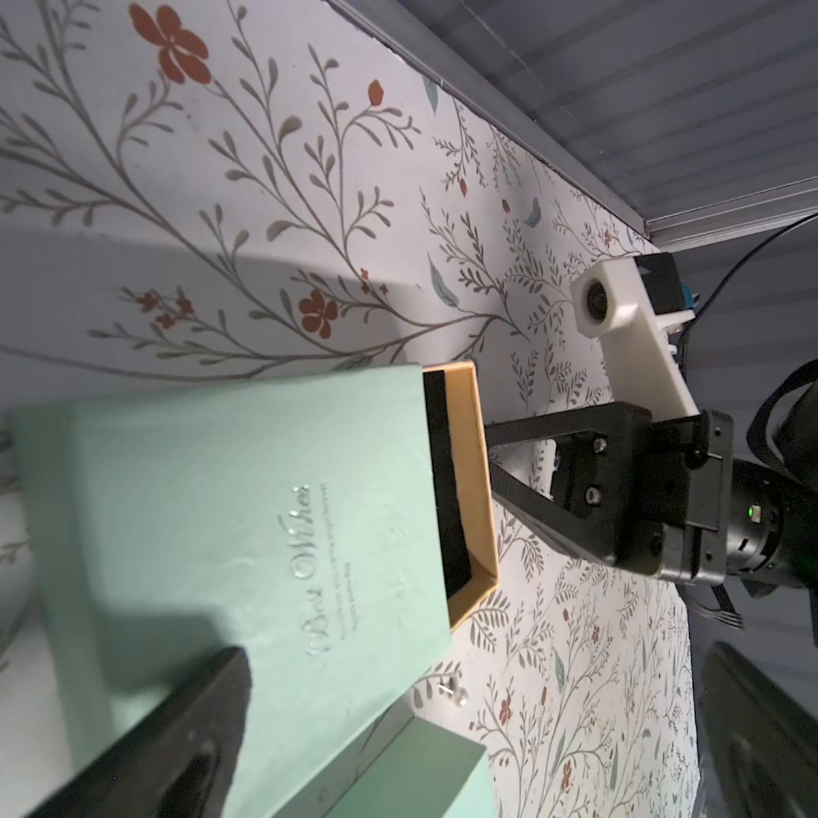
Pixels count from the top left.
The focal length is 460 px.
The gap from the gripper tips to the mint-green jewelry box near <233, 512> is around two inches.
